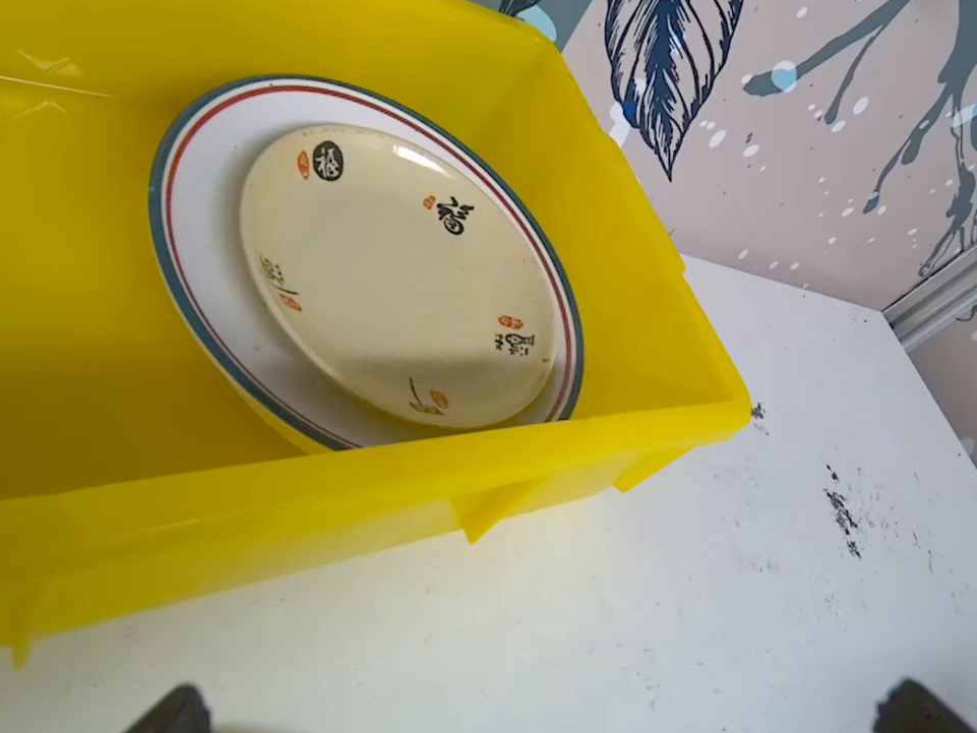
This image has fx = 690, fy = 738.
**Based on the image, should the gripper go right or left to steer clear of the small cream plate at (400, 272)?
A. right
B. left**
A

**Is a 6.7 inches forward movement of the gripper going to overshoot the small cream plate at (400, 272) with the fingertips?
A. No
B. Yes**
A

